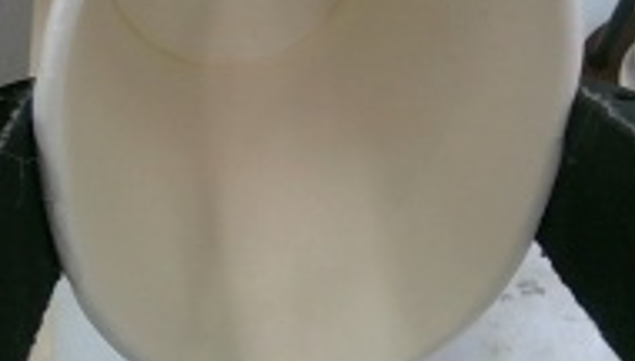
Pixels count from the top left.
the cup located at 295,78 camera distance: 0.164 m
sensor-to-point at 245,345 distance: 0.112 m
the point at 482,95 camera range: 0.117 m
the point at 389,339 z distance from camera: 0.117 m
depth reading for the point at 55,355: 0.230 m
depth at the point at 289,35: 0.168 m
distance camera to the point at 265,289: 0.124 m
